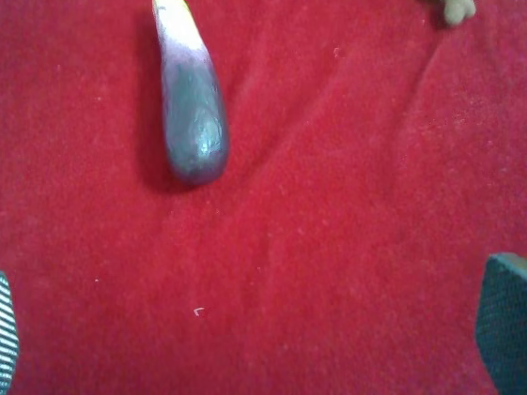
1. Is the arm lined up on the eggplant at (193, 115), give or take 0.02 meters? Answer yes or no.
No.
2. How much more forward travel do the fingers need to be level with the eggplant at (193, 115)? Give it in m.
0.242 meters.
